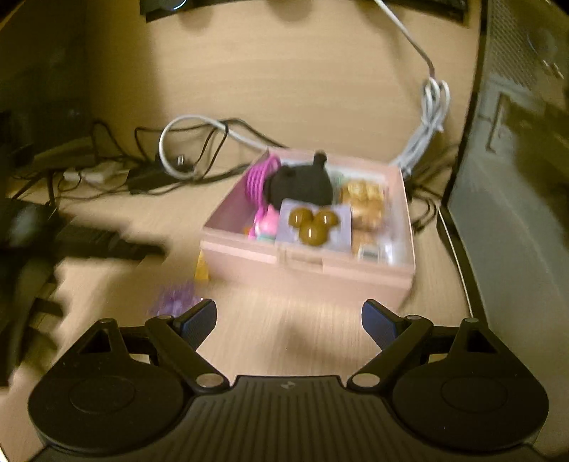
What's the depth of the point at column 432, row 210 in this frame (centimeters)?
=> 38.2
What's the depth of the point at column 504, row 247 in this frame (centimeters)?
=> 19.0
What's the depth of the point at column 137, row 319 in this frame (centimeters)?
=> 24.5
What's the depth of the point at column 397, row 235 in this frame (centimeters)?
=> 28.2
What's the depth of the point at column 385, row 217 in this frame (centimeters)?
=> 31.4
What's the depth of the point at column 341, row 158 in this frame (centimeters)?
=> 36.7
